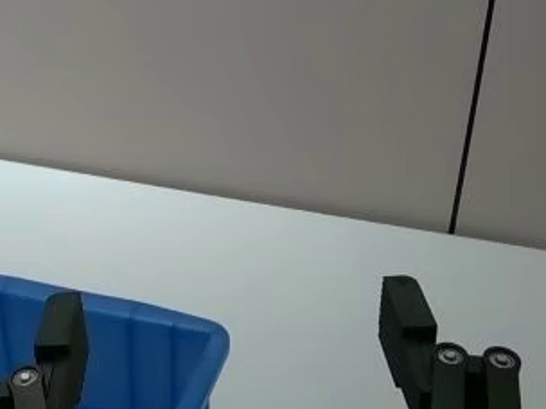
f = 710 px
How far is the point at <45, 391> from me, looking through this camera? Around 14.2 centimeters.
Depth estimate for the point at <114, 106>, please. I'd say 59.6 centimeters.
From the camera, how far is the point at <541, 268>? It's 53.1 centimeters away.
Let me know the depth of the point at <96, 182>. 60.8 centimeters.
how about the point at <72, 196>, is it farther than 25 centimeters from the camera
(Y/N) Y
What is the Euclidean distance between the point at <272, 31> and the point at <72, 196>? Looks like 21.6 centimeters.
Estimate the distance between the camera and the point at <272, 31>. It's 53.6 centimeters away.
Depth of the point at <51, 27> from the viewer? The depth is 57.2 centimeters.
